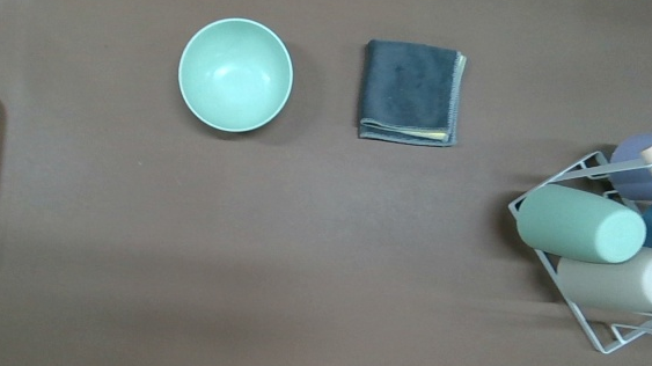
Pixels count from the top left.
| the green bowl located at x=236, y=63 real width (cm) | 13.6 |
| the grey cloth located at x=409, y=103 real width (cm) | 12.5 |
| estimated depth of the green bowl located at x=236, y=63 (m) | 0.570 |
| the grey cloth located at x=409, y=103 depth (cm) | 56.6 |
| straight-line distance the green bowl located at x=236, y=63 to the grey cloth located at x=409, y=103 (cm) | 22.5 |
